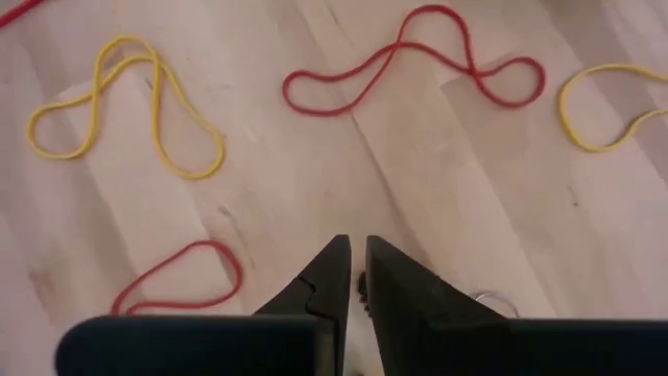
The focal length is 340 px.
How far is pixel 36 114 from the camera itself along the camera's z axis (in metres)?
0.173

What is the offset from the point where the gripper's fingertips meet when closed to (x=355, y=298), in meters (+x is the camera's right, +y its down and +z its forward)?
(0.001, 0.035, 0.057)

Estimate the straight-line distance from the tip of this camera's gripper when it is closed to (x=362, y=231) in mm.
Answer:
59

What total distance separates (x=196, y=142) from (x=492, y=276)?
0.532 ft

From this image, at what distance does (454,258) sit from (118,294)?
16.9cm

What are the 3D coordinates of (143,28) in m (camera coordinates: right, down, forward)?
(-0.098, -0.084, 0.174)

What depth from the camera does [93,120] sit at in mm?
172

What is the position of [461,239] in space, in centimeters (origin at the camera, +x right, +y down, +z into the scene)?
(6.5, 2.5, 16.7)

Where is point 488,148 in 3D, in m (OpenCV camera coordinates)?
(0.079, -0.021, 0.169)

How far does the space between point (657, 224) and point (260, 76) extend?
0.695 ft

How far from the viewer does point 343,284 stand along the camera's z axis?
2.90 inches

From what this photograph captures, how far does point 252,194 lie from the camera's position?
170mm

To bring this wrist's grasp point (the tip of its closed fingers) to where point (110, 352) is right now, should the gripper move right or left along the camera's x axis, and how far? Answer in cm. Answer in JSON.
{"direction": "left", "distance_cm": 3.3}

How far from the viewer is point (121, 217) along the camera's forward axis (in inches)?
6.70

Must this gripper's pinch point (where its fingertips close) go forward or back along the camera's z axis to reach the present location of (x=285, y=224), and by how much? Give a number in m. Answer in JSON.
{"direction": "forward", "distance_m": 0.059}

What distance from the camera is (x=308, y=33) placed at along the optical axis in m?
0.173

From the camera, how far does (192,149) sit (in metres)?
0.171

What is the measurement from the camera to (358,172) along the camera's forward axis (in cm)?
16.9

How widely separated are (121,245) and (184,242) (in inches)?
1.27

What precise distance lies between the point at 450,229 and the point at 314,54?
0.365 feet

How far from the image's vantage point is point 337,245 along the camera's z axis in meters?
0.095

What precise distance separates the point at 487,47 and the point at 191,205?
170mm
